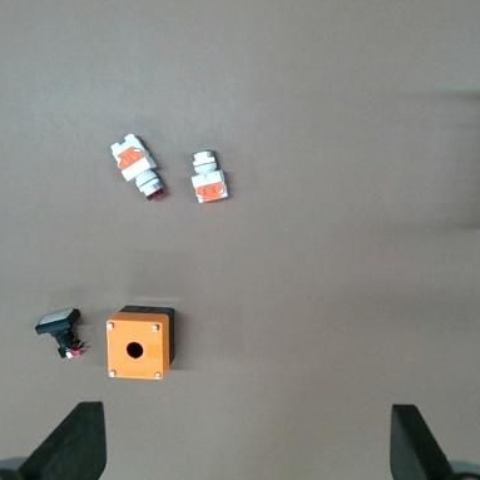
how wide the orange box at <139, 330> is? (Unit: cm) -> I'd put it at 8.3 cm.
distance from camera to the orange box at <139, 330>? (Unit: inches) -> Close to 23.9 in.
